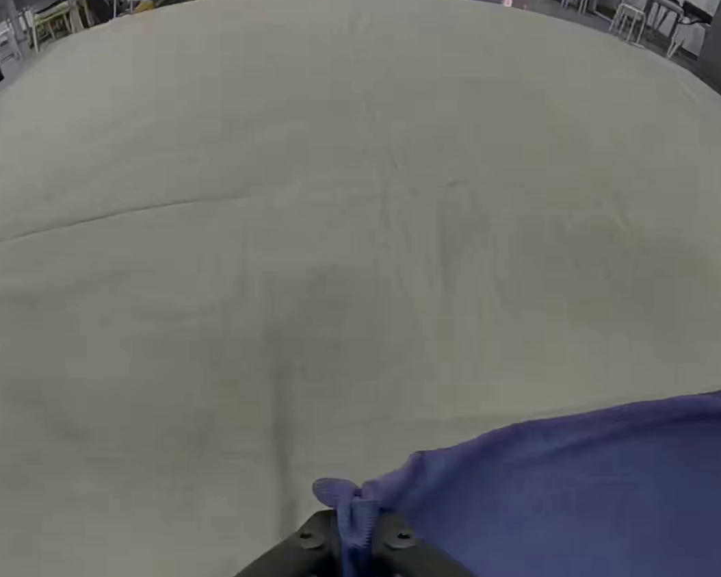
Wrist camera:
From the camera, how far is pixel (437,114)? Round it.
35 cm
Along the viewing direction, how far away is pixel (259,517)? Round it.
14 cm
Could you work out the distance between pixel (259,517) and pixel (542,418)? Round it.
14 cm
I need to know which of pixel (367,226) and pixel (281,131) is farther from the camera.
pixel (281,131)
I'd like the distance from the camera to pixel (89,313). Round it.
20 cm
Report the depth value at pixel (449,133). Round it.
33 cm
